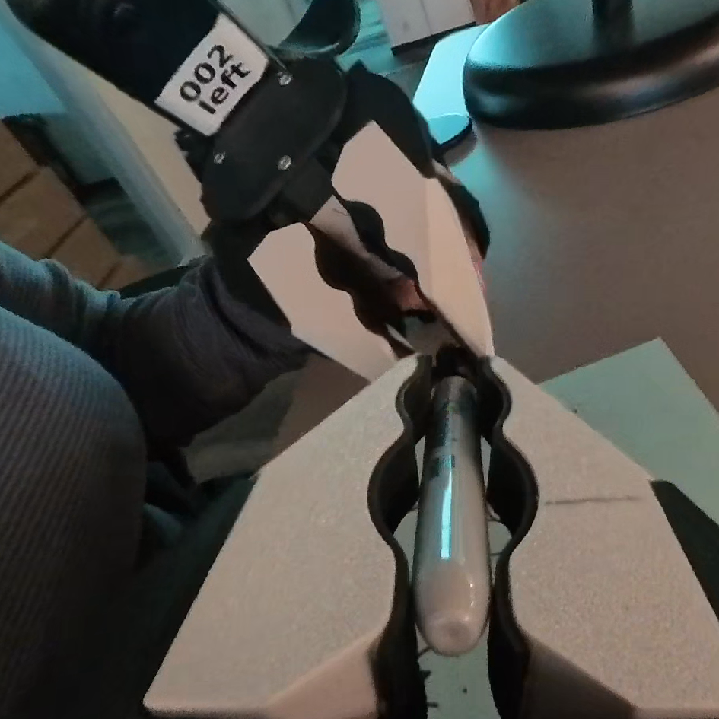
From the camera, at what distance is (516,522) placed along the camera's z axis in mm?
96

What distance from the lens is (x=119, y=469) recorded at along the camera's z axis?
0.331 m

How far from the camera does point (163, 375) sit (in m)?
0.423

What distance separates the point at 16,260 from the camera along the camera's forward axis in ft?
1.409

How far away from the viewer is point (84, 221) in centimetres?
239.1

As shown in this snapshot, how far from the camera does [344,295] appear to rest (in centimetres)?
20.2

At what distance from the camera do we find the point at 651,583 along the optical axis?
0.070m

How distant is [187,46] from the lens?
0.769 feet

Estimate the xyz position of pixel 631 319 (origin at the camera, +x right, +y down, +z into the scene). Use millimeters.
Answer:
(124, -15, 259)

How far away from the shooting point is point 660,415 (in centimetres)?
21.5
